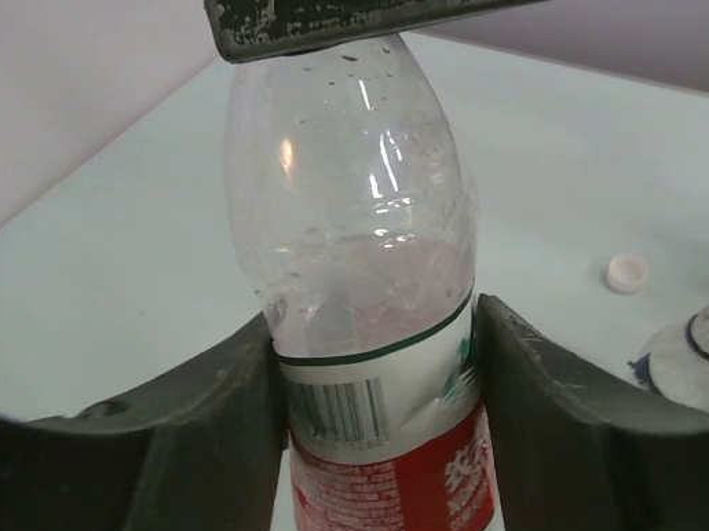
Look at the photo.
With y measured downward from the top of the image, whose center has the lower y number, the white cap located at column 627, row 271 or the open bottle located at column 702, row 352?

The white cap

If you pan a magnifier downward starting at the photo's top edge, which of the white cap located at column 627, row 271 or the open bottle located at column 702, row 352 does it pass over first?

The white cap

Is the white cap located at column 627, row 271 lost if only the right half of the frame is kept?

No

